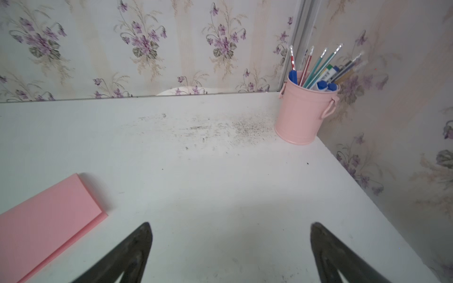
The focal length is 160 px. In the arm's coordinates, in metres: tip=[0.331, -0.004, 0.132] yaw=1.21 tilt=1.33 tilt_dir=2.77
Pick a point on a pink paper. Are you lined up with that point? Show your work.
Pink paper: pixel (46, 220)
Spot straight below the gripper: (224, 281)
Offset right in the image ≈ -0.240 m
Offset up in the image ≈ 0.056 m
Image right, in the arm's axes = (cos(yaw), sin(yaw)) = (cos(1.21), sin(1.21)) = (0.353, 0.936)
Image up, in the arm's axes = (-sin(yaw), cos(yaw)) = (-0.936, 0.353)
Move = offset right · image right + offset up · image up = -0.240 · (0.353, 0.936) + 0.056 · (-0.936, 0.353) = (-0.137, -0.205) m
Goal = tip + move = (0.331, -0.004) + (-0.137, -0.205) = (0.194, -0.209) m
Distance to move = √((-0.137)² + (-0.205)²) = 0.247 m
Lined up (within 0.02 m)? 0.247 ≥ 0.02, so no
